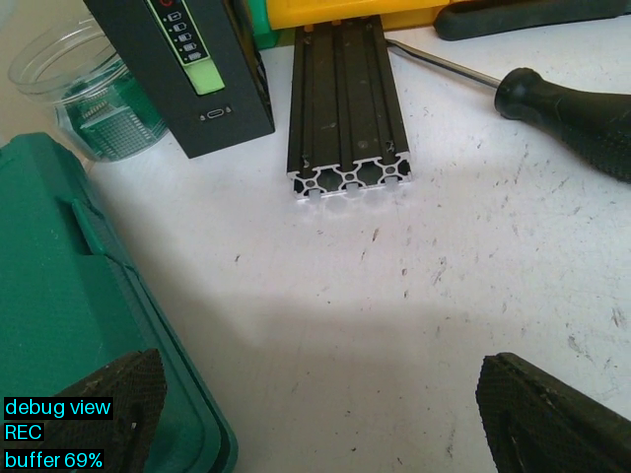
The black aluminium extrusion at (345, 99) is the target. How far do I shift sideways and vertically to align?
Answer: 1.1cm right / 5.1cm up
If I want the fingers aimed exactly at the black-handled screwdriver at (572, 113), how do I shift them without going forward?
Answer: 10.6cm right / 5.1cm up
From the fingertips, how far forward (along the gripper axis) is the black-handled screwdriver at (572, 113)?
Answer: roughly 10.0cm
